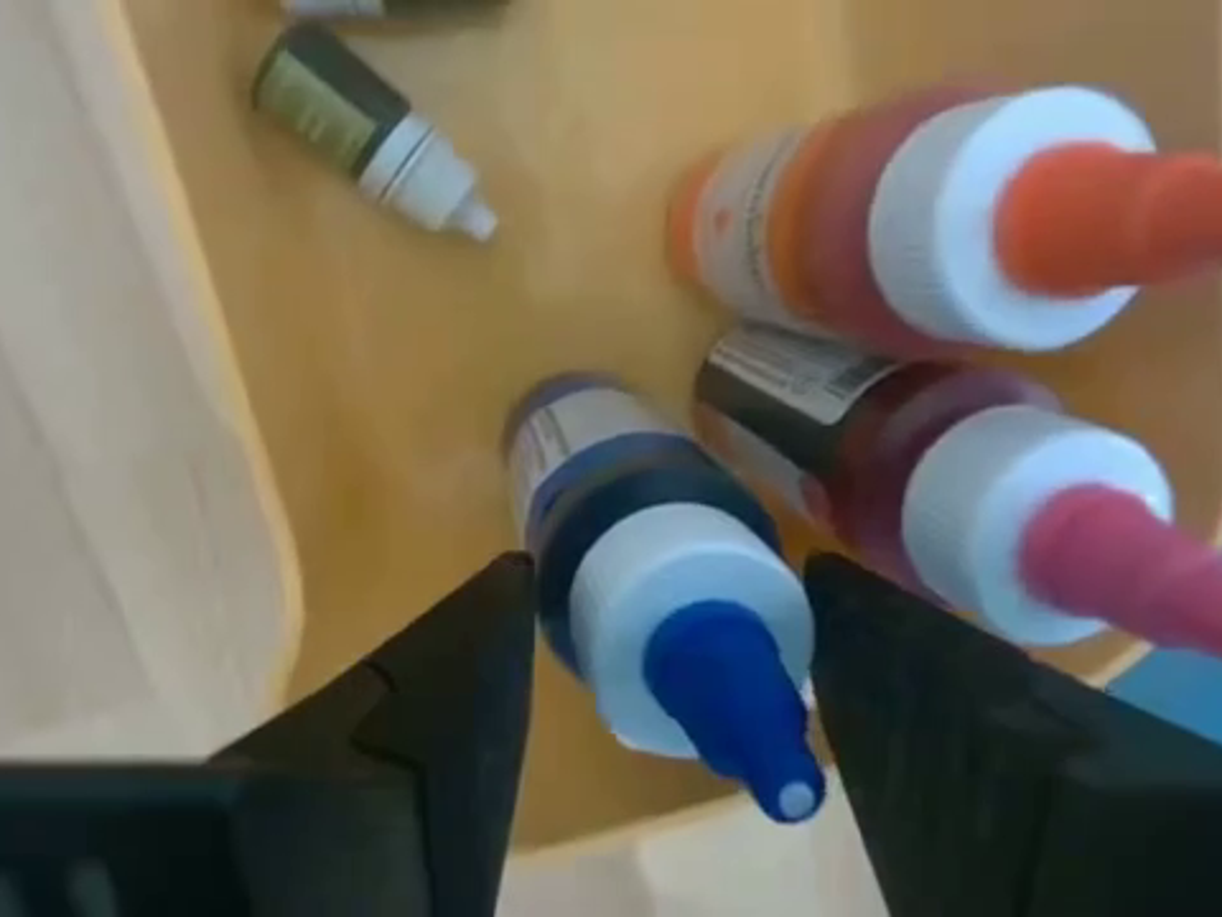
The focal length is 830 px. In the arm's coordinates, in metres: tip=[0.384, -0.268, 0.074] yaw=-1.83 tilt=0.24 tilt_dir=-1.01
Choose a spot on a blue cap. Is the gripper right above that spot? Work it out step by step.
Blue cap: at (714, 671)
Where the gripper would land: (656, 597)
Offset right in the picture ≈ -0.001 m
Offset up in the picture ≈ 0.003 m
Picture right, in the arm's axes = (cos(yaw), sin(yaw)) = (cos(-1.83), sin(-1.83)) = (-0.256, -0.967)
Picture up, in the arm's axes = (-sin(yaw), cos(yaw)) = (0.967, -0.256)
Move = offset right × picture right + offset up × picture up = -0.001 × (-0.256, -0.967) + 0.003 × (0.967, -0.256) = (0.003, 0.000) m
Goal = tip + move = (0.384, -0.268) + (0.003, 0.000) = (0.387, -0.268) m
Distance to move = √(0.003² + 0.000²) = 0.003 m
Lined up (within 0.02 m)? 0.003 < 0.02, so yes
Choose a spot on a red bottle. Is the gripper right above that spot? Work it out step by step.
Red bottle: at (996, 500)
Where the gripper would land: (656, 597)
Offset right in the picture ≈ 0.037 m
Offset up in the picture ≈ 0.016 m
Picture right, in the arm's axes = (cos(yaw), sin(yaw)) = (cos(-1.83), sin(-1.83)) = (-0.256, -0.967)
Picture up, in the arm's axes = (-sin(yaw), cos(yaw)) = (0.967, -0.256)
Move = offset right × picture right + offset up × picture up = 0.037 × (-0.256, -0.967) + 0.016 × (0.967, -0.256) = (0.006, -0.040) m
Goal = tip + move = (0.384, -0.268) + (0.006, -0.040) = (0.390, -0.308) m
Distance to move = √(0.006² + (-0.040)²) = 0.040 m
Lined up (within 0.02 m)? 0.040 ≥ 0.02, so no
